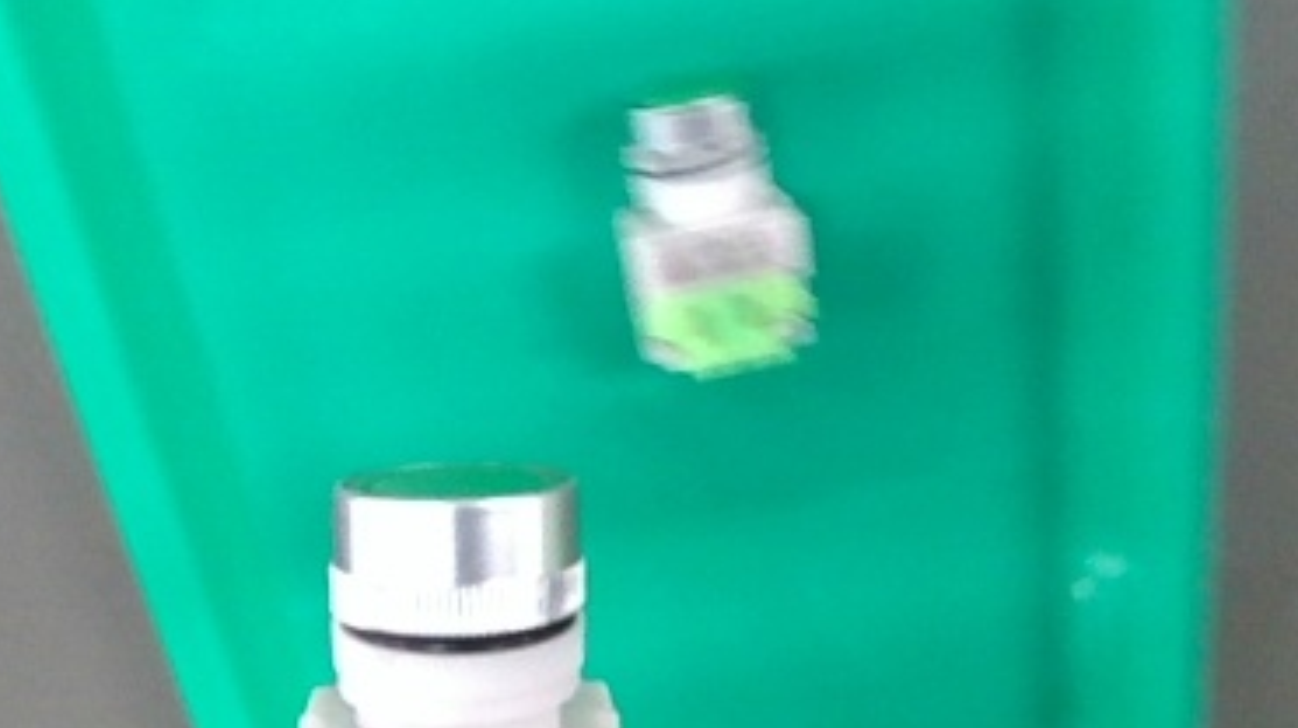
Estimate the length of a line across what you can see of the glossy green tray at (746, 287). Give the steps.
True size ≈ 26.8 cm
Endpoints: (36, 287), (1219, 287)
Apparent size = 1219 − 36 = 1183 px
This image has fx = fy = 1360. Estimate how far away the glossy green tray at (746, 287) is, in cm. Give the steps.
Distance = focal length × true size / apparent size = 1360 × 26.8 / 1183 = 30.8 cm
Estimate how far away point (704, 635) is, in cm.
37.9
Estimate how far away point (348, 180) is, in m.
0.318
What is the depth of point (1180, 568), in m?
0.346
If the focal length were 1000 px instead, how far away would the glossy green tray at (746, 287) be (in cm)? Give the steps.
Distance = focal length × true size / apparent size = 1000 × 26.8 / 1183 = 22.7 cm
